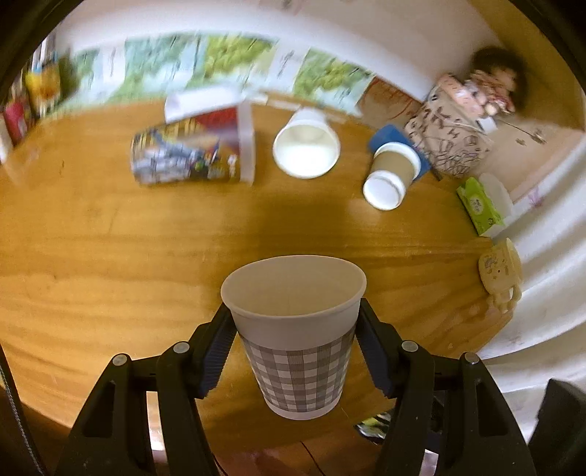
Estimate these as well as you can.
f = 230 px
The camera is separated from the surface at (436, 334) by 22.6 centimetres.
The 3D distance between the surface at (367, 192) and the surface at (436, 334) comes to 20.6 centimetres.
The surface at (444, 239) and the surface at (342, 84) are 37.4 centimetres apart.
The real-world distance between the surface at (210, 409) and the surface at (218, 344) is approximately 10.0 centimetres.
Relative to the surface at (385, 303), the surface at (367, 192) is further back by 5.7 centimetres.
